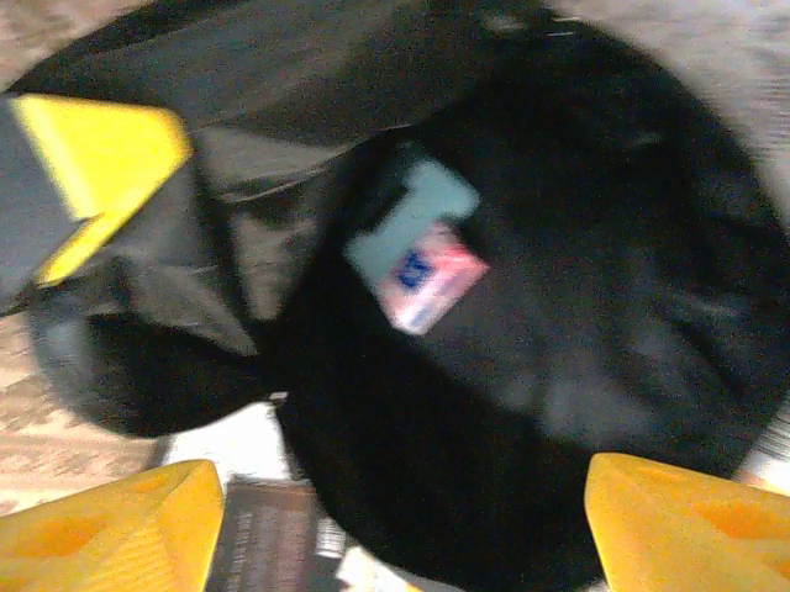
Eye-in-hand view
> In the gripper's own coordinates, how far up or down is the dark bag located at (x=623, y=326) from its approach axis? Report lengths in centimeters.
It's 6.7 centimeters down in the gripper's frame.
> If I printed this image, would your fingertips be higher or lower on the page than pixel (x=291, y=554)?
The fingertips are higher in the image.
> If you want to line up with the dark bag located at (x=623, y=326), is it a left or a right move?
The dark bag located at (x=623, y=326)? right.
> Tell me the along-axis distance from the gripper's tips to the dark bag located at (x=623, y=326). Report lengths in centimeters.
About 18.4 centimeters along the axis.
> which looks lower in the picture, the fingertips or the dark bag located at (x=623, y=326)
The fingertips are lower in the picture.
